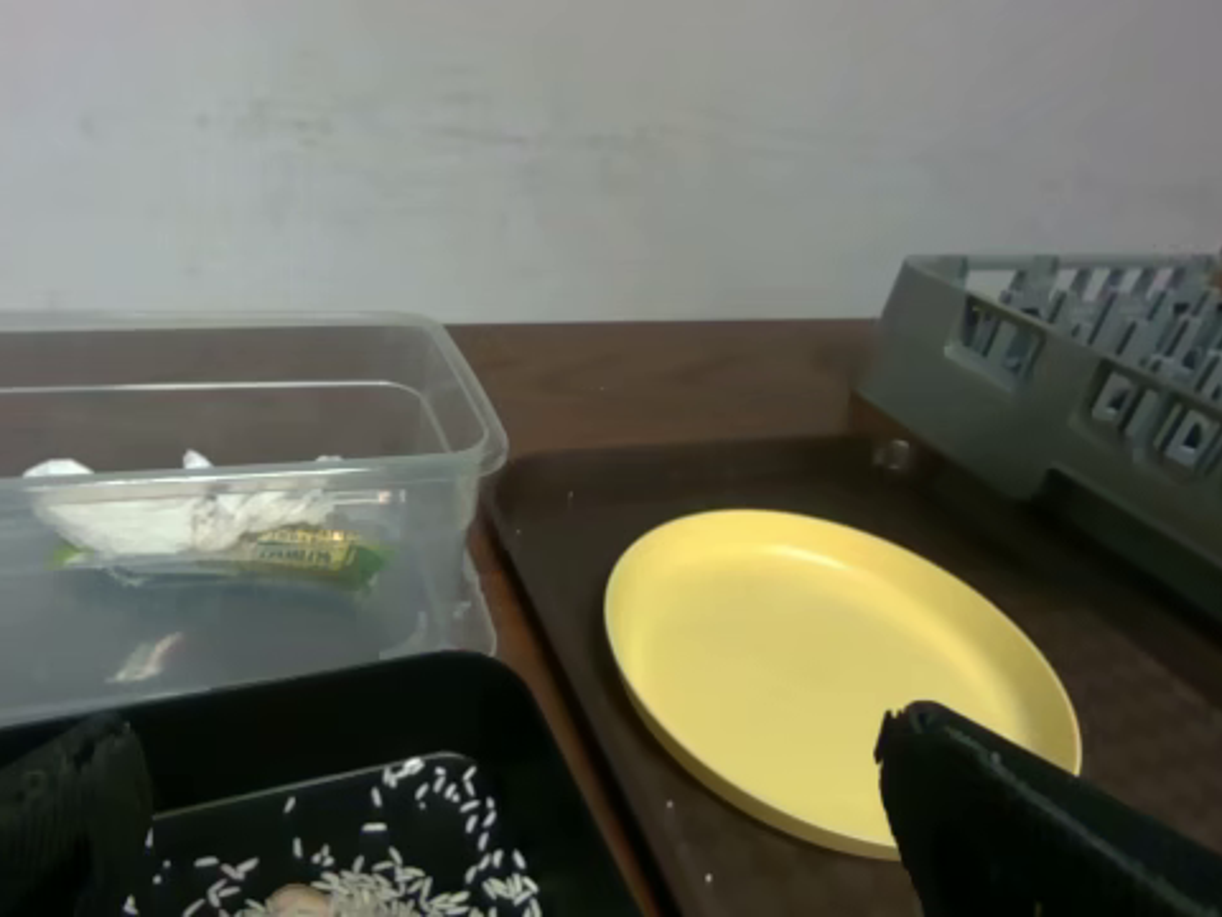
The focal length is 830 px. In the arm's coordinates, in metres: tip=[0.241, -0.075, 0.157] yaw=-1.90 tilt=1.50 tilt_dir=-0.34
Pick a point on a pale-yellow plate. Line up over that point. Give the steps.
Pale-yellow plate: pixel (793, 627)
Where the gripper would land: below the image
Offset right in the image ≈ 0.151 m
Offset up in the image ≈ 0.216 m
Image right, in the arm's axes = (cos(yaw), sin(yaw)) = (cos(-1.90), sin(-1.90)) = (-0.323, -0.946)
Image up, in the arm's axes = (-sin(yaw), cos(yaw)) = (0.946, -0.323)
Move = offset right × image right + offset up × image up = 0.151 × (-0.323, -0.946) + 0.216 × (0.946, -0.323) = (0.156, -0.213) m
Target = tip + move = (0.241, -0.075) + (0.156, -0.213) = (0.397, -0.288) m
Length of the move = √(0.156² + (-0.213)²) = 0.264 m
Lined up to begin with (within 0.02 m)? 0.264 ≥ 0.02, so no
